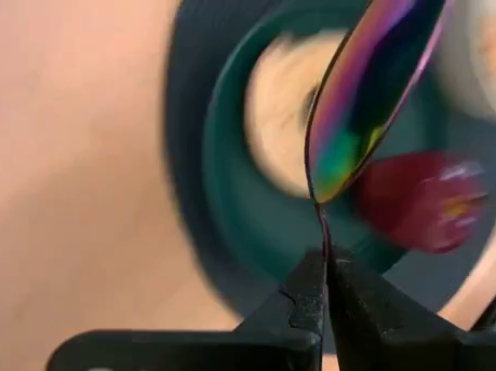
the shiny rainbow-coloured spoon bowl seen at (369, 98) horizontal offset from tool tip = right 0.5 inches
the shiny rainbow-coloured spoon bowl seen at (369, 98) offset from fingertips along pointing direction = 0.3 inches
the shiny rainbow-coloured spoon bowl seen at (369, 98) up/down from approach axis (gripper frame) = up 1.9 inches
